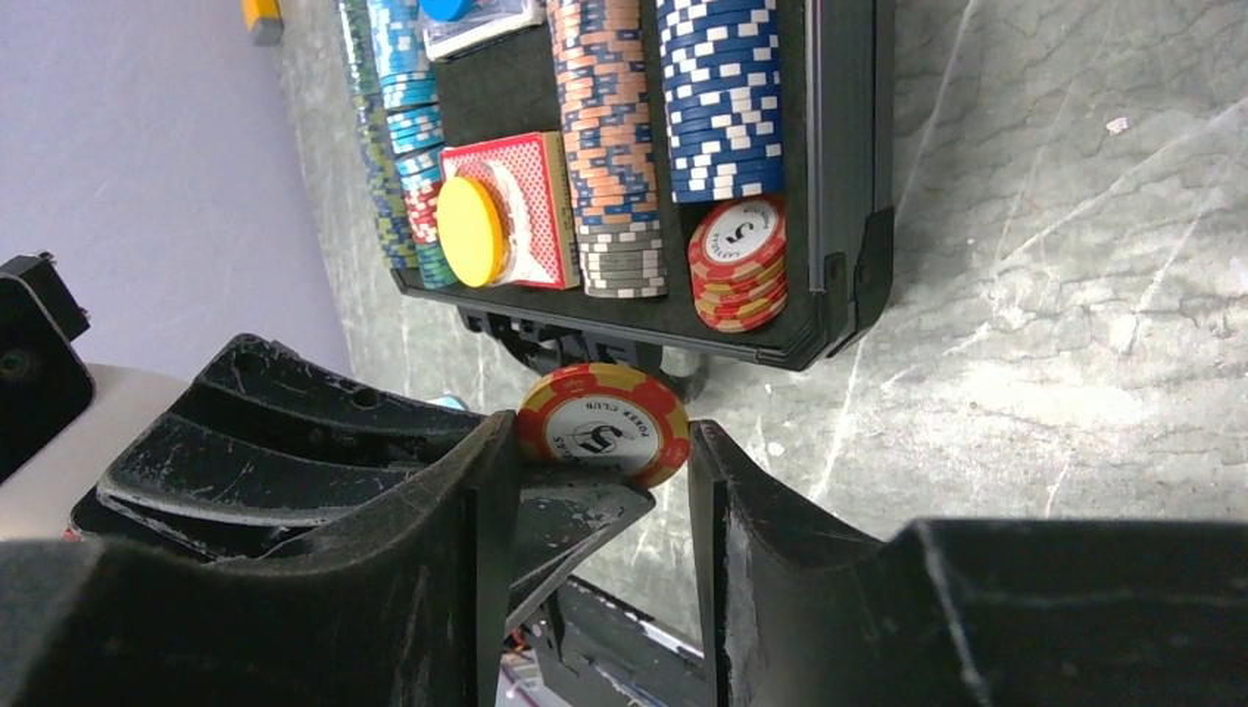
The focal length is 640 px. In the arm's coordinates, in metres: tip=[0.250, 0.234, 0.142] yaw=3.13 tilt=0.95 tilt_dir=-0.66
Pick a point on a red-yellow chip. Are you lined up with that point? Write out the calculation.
Red-yellow chip: pixel (604, 419)
Where the gripper would land if it went straight down: (611, 430)
Error right in the picture ≈ 0.004 m
Error up in the picture ≈ 0.006 m
Picture right, in the arm's axes = (cos(yaw), sin(yaw)) = (cos(3.13), sin(3.13)) = (-1.000, 0.012)
Picture up, in the arm's axes = (-sin(yaw), cos(yaw)) = (-0.012, -1.000)
Move = error right · picture right + error up · picture up = 0.004 · (-1.000, 0.012) + 0.006 · (-0.012, -1.000) = (-0.004, -0.006) m
Target = tip + move = (0.250, 0.234) + (-0.004, -0.006) = (0.246, 0.228) m
Distance to move = √((-0.004)² + (-0.006)²) = 0.007 m
Lined up (within 0.02 m)? 0.007 < 0.02, so yes
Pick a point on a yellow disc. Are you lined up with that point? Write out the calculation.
Yellow disc: pixel (470, 227)
Where the gripper would land if it went straight down: (611, 430)
Error right in the picture ≈ -0.161 m
Error up in the picture ≈ 0.021 m
Picture right, in the arm's axes = (cos(yaw), sin(yaw)) = (cos(3.13), sin(3.13)) = (-1.000, 0.012)
Picture up, in the arm's axes = (-sin(yaw), cos(yaw)) = (-0.012, -1.000)
Move = error right · picture right + error up · picture up = -0.161 · (-1.000, 0.012) + 0.021 · (-0.012, -1.000) = (0.161, -0.023) m
Target = tip + move = (0.250, 0.234) + (0.161, -0.023) = (0.411, 0.211) m
Distance to move = √(0.161² + (-0.023)²) = 0.163 m
Lined up (within 0.02 m)? 0.163 ≥ 0.02, so no
